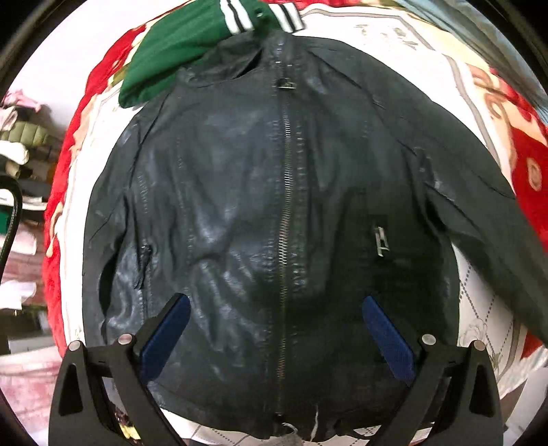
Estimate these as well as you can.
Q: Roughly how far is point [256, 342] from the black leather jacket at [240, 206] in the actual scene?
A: I get 0.147 meters.
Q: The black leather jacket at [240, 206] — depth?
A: Roughly 0.220 meters.
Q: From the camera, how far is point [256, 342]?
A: It's about 0.201 meters away.
